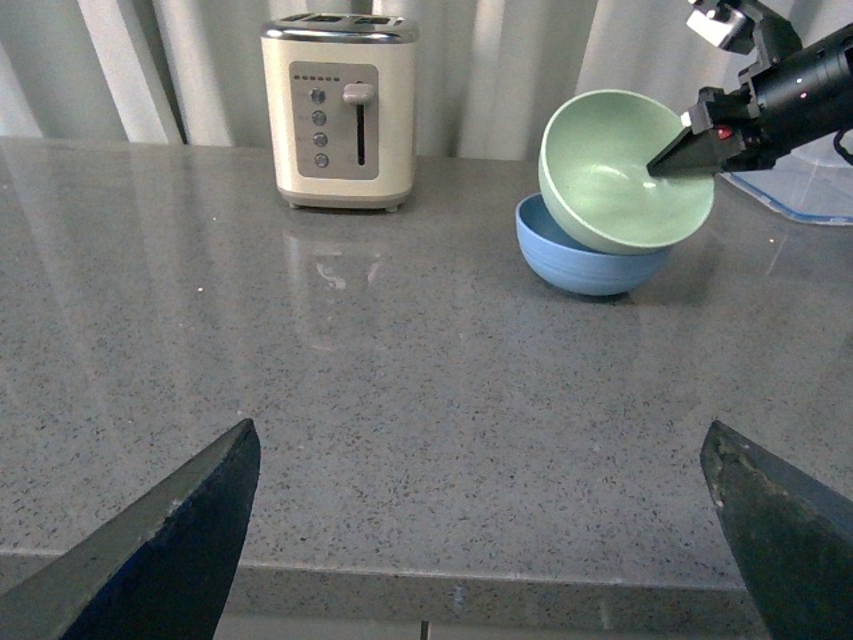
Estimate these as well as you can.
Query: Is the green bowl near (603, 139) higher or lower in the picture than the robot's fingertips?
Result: The green bowl near (603, 139) is higher in the picture.
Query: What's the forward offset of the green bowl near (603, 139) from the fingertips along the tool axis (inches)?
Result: 15.5 inches more.
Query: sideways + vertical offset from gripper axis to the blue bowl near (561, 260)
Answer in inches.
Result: The gripper should go 3.8 inches right and 3.6 inches down.
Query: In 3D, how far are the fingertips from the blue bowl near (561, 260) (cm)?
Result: Approximately 33.1 centimeters.
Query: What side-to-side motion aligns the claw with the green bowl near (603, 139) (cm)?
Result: Maybe 14.2 centimeters right.
